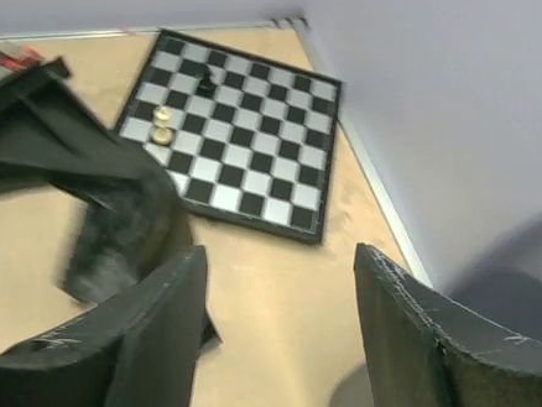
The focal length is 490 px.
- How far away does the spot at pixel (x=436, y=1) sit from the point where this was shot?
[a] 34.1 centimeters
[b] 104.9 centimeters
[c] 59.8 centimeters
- c
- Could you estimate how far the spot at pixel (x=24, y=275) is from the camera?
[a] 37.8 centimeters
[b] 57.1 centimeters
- b
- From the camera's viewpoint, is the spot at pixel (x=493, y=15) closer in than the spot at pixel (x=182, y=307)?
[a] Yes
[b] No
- b
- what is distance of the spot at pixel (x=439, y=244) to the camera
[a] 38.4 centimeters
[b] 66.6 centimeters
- b
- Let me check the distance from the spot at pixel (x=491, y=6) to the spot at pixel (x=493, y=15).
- 1.0 centimeters
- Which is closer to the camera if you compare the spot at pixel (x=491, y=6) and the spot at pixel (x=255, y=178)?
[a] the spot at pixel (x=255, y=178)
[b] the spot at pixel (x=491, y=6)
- b
